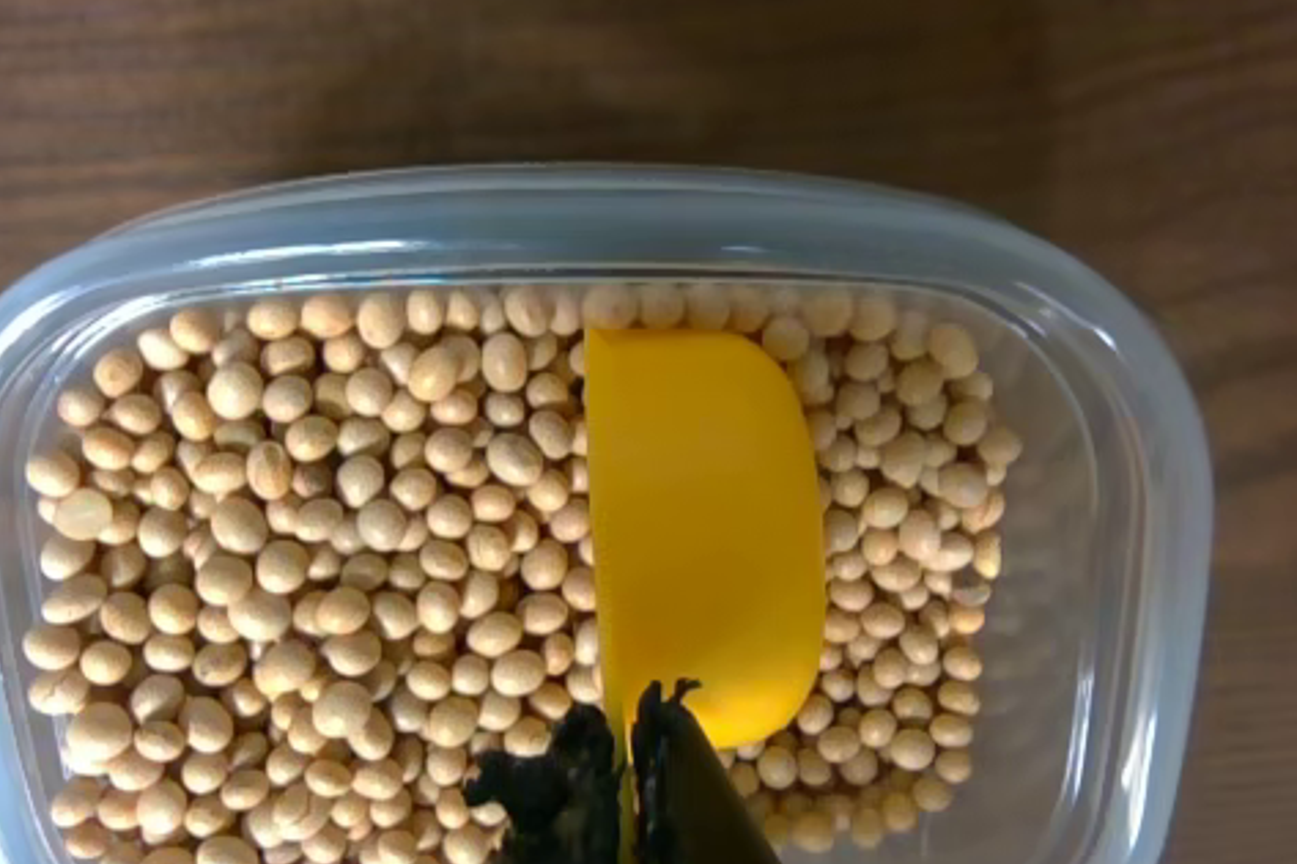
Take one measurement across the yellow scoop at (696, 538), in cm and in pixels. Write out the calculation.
Physical size: about 3.0 cm
Endpoints: (594, 542), (822, 534)
Apparent size = sqrt((822 - 594)^2 + (542 - 534)^2) = 228 px
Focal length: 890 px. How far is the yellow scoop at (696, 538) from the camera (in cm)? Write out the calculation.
Depth = focal length * physical size / apparent size = 890 * 3.0 / 228 = 11.7 cm
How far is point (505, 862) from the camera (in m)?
0.07
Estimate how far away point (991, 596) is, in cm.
13.9
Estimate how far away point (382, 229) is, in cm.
10.1
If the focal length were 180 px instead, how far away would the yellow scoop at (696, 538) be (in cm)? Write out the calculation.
Depth = focal length * physical size / apparent size = 180 * 3.0 / 228 = 2.4 cm
